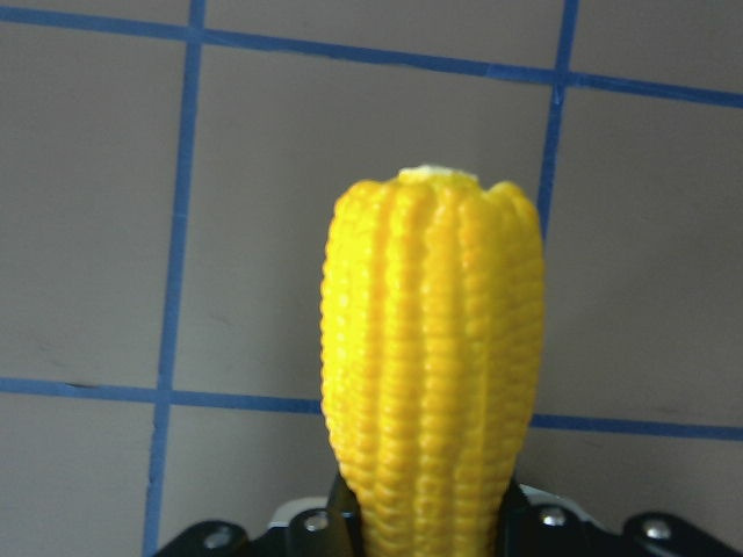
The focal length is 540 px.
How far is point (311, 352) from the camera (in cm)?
36.4
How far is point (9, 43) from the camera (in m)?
0.339
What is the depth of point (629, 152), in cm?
37.0
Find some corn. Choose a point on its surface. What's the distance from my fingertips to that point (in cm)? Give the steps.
Where the fingertips would meet: at (416, 473), depth ≈ 16.0 cm
Corn: at (432, 304), depth ≈ 10.9 cm
Forward = object depth − fingertip depth = 10.9 − 16.0 = -5.1 cm
Right of the fingertips ≈ 0.0 cm
Down from the fingertips ≈ -5.3 cm
Straight-line distance = √(forward² + right² + down²) = √((-5.1)² + 0.0² + (-5.3)²) = 7.4 cm
